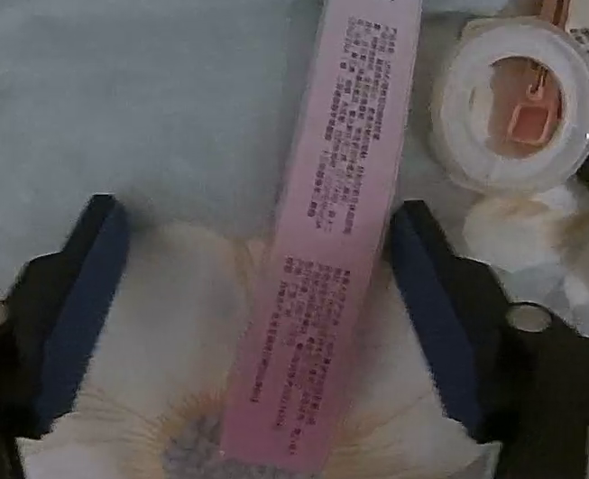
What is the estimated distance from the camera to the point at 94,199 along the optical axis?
0.117m

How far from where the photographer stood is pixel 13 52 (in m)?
0.129

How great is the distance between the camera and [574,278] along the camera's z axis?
12.7 centimetres

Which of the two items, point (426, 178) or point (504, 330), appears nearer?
point (504, 330)

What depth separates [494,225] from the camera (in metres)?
0.128

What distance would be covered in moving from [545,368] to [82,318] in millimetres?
75

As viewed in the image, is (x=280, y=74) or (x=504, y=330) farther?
(x=280, y=74)

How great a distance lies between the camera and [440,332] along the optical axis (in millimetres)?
93

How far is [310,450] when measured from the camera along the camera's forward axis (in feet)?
0.395

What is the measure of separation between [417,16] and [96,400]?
0.123 m

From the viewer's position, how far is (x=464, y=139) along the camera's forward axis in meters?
0.121

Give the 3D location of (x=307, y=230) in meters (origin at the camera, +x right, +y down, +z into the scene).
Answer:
(0.003, -0.002, 0.123)

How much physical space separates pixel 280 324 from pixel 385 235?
1.22 inches

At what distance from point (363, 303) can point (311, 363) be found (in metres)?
0.018

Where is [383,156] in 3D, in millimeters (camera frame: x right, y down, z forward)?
(20, -18, 125)

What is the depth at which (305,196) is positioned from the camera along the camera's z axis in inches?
4.85

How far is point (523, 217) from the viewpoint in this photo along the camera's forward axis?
128mm

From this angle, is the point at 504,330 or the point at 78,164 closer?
the point at 504,330

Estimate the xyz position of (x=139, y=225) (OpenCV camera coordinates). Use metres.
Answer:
(-0.037, -0.003, 0.131)

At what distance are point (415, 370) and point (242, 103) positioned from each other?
77 mm
